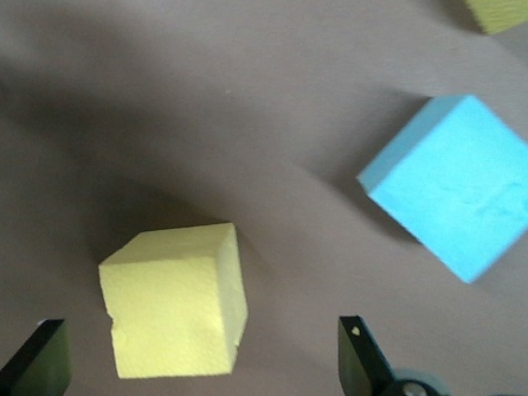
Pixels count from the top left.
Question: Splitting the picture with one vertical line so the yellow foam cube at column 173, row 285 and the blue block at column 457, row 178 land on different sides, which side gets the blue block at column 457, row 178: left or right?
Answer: Right.

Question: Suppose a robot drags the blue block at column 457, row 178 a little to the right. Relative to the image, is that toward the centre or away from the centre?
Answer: Away from the centre.

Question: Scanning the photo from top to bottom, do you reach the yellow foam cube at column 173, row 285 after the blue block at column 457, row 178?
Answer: Yes.

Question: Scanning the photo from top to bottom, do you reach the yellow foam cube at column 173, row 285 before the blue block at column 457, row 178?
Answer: No.

